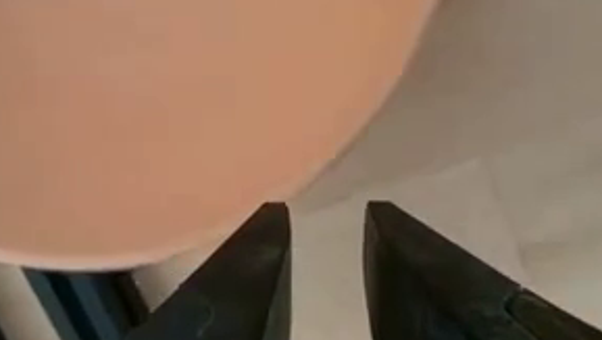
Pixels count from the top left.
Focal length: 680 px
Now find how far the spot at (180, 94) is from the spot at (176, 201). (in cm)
Looks like 3 cm.
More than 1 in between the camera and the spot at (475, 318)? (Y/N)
Y
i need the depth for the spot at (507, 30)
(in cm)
Roughly 17 cm.
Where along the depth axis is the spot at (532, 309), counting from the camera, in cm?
7 cm, roughly.
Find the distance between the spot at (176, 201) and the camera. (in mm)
Roughly 131 mm from the viewpoint.
